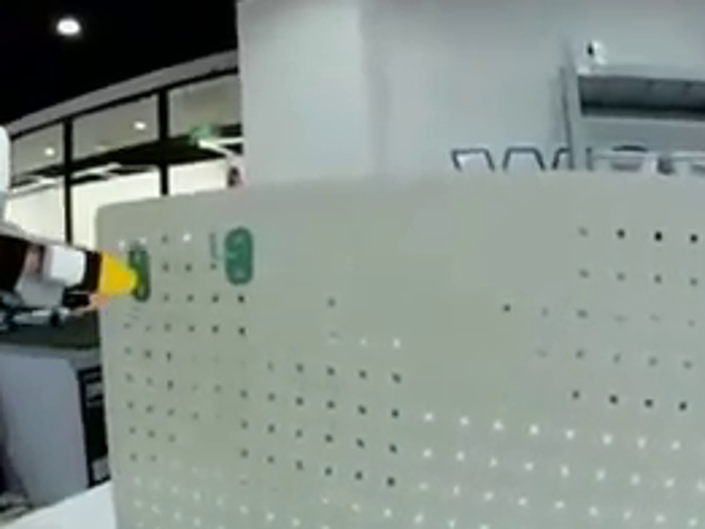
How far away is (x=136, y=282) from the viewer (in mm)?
379

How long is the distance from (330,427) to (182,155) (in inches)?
152.03

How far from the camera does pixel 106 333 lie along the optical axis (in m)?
0.508

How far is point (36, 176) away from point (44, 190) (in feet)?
0.578

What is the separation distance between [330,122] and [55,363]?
5.604 feet

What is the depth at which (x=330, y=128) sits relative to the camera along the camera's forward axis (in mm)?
2770

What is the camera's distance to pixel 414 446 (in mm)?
395

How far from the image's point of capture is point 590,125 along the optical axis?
2547 millimetres

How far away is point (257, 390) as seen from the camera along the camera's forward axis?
0.444 metres

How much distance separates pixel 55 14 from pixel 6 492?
316.1 cm

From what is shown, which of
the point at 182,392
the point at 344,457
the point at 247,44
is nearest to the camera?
the point at 344,457

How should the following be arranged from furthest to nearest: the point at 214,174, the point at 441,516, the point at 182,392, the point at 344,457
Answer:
the point at 214,174, the point at 182,392, the point at 344,457, the point at 441,516

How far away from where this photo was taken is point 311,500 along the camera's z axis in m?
0.427

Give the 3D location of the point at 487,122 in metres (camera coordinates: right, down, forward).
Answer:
(0.700, -0.716, 2.778)

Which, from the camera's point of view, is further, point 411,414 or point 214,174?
point 214,174

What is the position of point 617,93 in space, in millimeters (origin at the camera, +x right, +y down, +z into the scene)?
(1154, -747, 2178)

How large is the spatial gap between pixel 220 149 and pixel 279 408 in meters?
3.549

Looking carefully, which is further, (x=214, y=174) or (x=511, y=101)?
(x=214, y=174)

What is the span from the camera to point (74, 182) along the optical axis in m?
4.397

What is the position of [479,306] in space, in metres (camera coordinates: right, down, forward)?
(0.086, 0.026, 0.378)

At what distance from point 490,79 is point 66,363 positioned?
7.897ft

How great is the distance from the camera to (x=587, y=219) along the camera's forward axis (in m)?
0.350

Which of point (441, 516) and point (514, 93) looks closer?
point (441, 516)
